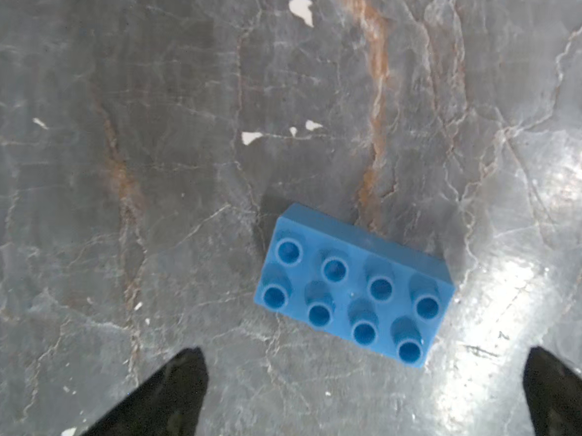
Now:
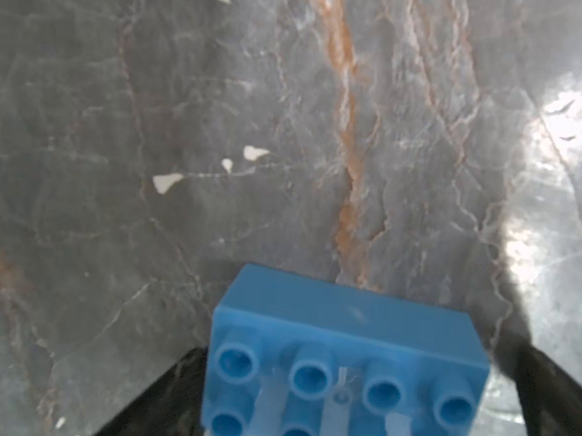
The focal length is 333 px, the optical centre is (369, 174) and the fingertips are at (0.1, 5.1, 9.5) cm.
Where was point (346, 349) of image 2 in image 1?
[361, 257]
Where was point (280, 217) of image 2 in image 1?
[322, 172]
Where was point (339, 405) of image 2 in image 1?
[351, 298]
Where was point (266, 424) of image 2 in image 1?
[300, 301]
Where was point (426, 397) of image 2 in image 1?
[409, 297]
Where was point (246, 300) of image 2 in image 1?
[298, 217]
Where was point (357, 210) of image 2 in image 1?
[376, 175]
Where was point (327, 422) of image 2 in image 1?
[340, 306]
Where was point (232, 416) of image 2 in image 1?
[279, 290]
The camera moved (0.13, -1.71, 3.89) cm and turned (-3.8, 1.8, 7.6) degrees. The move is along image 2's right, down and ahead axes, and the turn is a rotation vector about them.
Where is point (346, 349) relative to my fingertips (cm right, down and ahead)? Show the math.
Same point in image 1: (361, 257)
Lens distortion: small
With the camera's turn undone = (361, 257) rotated by (3.8, -1.8, -7.6) degrees = (360, 235)
Shift in y = 235 - 349 = -114 px
Pixels from centre = 235 - 174 = 61 px
Depth = (focal length * move down - pixels from centre * move ahead) / shift = (333 * (-1.71) - 61 * 3.89) / (-114) = (-569.43 - 237.29) / (-114) = -806.72 / (-114) = 7.1 cm
Right of the camera ~ -0.5 cm
Down from the camera ~ 3.5 cm
From the fingertips = (right, down, depth) - fingertips = (-0.5, 3.5, 7.1) - (0.1, 5.1, 9.5) = (-0.6, -1.6, -2.4) cm
Between the fingers? no
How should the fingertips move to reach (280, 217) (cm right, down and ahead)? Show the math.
Same point in image 1: (322, 172)
Lens distortion: small
With the camera's turn undone = (322, 172) rotated by (3.8, -1.8, -7.6) degrees = (310, 157)
Shift in y = 157 - 217 = -60 px
Pixels from centre = 157 - 174 = -17 px
Depth = (focal length * move down - pixels from centre * move ahead) / shift = (333 * (-1.71) - (-17) * 3.89) / (-60) = (-569.43 - (-66.13)) / (-60) = -503.3 / (-60) = 8.4 cm
Right of the camera = (x - centre x) * depth / focal length = (280 - 369) * 8.4 / 333 = -2.2 cm
Down from the camera = (y - centre y) * depth / focal length = (217 - 174) * 8.4 / 333 = 1.1 cm
From the fingertips = (right, down, depth) - fingertips = (-2.2, 1.1, 8.4) - (0.1, 5.1, 9.5) = (-2.3, -4.0, -1.1) cm
Between the fingers? no
